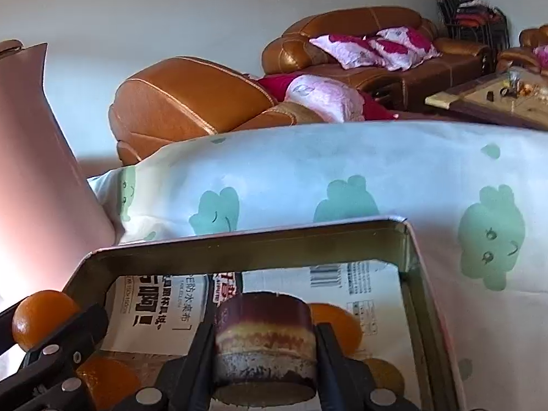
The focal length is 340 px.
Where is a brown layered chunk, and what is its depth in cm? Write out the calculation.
Location: (265, 345)
Edges: (215, 348), (316, 350)
Apparent size = sqrt((316 - 215)^2 + (350 - 348)^2) = 101 px
Actual size: about 3.1 cm
Depth = focal length * actual size / apparent size = 340 * 3.1 / 101 = 10.4 cm
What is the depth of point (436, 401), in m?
0.12
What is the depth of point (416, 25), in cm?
250.5
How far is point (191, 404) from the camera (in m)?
0.08
